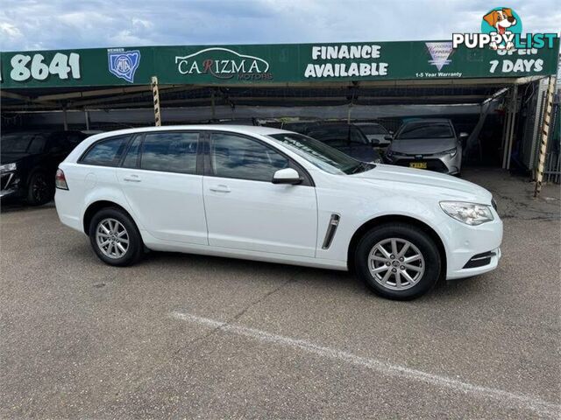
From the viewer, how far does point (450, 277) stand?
386 centimetres

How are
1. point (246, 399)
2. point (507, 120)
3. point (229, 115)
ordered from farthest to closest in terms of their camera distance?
1. point (229, 115)
2. point (507, 120)
3. point (246, 399)

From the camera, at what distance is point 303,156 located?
4375mm

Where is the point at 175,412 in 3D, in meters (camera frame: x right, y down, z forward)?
(-0.62, 1.20, 2.57)

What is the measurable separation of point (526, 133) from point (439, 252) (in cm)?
1049

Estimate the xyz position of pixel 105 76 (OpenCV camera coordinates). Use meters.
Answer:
(-3.43, -2.62, 8.50)

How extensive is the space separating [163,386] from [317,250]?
191cm

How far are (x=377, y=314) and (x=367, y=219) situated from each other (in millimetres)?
846

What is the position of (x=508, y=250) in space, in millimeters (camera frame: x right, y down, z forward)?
(2883, 515, 5477)

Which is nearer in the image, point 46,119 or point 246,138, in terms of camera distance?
point 246,138

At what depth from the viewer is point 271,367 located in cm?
301

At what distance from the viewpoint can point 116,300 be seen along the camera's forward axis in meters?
4.17

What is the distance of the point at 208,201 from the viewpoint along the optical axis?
14.7ft

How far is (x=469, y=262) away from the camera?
3820mm

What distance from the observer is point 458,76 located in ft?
26.0

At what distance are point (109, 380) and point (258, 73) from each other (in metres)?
6.61

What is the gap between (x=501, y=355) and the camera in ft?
10.1

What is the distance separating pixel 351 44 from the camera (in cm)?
794

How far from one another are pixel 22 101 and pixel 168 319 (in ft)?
38.6

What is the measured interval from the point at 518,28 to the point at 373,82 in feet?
10.6

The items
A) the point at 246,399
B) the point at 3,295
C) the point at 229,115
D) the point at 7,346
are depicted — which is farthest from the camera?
the point at 229,115

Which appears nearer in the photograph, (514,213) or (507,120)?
(514,213)

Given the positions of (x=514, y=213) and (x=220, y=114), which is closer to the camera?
(x=514, y=213)
